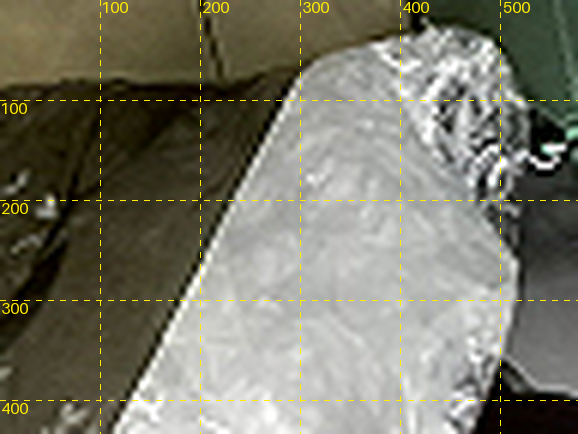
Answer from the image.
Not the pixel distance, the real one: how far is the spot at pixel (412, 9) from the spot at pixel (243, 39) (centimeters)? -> 33.1 cm.
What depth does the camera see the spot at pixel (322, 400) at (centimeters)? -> 12.2 cm.
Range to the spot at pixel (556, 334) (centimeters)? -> 55.9 cm.
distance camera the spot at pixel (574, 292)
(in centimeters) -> 58.4 cm.
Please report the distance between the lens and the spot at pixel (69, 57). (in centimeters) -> 68.7 cm.
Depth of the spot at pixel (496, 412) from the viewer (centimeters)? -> 17.9 cm.
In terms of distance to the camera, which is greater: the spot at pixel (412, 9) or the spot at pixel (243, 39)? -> The spot at pixel (412, 9).
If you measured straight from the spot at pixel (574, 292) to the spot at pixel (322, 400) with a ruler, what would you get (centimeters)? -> 54.2 cm.
